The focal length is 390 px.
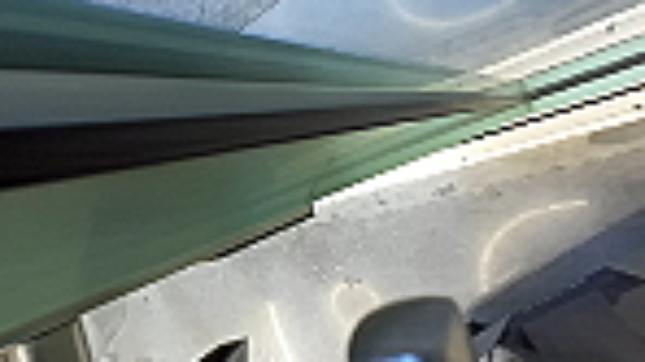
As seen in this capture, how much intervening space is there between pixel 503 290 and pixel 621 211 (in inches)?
13.08

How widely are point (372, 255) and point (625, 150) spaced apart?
0.693 meters

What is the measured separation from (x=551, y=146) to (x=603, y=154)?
10.1cm

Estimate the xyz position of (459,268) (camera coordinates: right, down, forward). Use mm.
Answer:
(378, 241, 1093)

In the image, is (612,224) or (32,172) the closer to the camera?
(32,172)

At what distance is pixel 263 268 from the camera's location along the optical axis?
1.495 metres

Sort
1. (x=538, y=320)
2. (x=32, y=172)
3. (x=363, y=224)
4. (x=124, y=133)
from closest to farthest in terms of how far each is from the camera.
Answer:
(x=32, y=172) → (x=124, y=133) → (x=538, y=320) → (x=363, y=224)

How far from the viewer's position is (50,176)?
0.396 feet

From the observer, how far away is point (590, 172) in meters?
0.881

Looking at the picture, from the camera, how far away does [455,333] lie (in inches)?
4.70

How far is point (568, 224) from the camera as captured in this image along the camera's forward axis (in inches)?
36.48

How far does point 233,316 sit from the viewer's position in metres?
1.643

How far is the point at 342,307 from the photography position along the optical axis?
133.9 cm

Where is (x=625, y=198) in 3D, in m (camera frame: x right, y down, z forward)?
(0.654, 0.038, 0.857)

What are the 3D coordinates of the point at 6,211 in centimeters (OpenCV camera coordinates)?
(-13.6, 1.3, 16.7)

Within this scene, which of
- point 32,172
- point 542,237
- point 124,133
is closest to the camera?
point 32,172

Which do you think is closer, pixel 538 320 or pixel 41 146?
pixel 41 146

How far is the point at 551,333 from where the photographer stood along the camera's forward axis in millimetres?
775

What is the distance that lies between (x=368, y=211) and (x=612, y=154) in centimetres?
61.9

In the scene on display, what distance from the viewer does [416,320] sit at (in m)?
0.119

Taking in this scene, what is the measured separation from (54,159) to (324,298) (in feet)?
4.336

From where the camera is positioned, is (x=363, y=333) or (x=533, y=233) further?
(x=533, y=233)

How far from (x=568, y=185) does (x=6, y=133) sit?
1.033 metres
